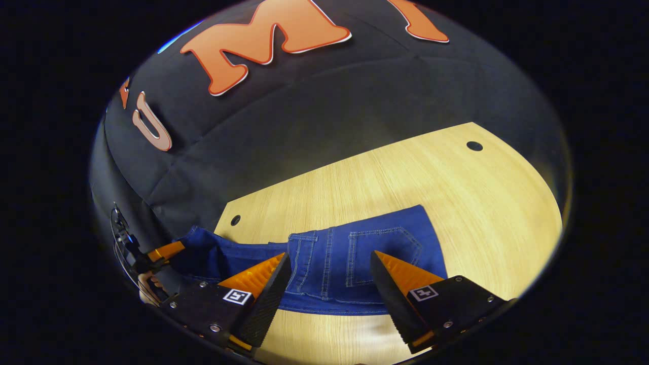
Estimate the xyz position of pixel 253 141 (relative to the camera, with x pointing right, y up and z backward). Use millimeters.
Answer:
(-210, 151, -428)

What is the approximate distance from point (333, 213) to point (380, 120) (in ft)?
1.00

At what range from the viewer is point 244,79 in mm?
265

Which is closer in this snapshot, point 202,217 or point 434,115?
point 434,115

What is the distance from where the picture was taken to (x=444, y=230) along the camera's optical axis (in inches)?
8.94

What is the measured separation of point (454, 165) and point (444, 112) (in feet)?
0.67

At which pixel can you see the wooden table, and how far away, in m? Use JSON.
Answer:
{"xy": [405, 172], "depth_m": 0.368}

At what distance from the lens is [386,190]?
0.36 metres

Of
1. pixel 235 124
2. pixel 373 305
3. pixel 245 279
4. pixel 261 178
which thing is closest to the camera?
pixel 245 279

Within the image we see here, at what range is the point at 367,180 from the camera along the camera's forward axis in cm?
41.1

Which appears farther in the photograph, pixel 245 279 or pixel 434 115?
pixel 434 115

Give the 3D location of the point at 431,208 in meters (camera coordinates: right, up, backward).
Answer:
(0.212, -0.049, -0.274)

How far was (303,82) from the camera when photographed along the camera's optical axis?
11.80 inches

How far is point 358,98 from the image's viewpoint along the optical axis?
339 mm

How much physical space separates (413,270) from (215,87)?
51.9 centimetres

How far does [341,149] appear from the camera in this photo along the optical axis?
0.48m

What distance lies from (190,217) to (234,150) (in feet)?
1.77

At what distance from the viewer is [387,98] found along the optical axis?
0.34m
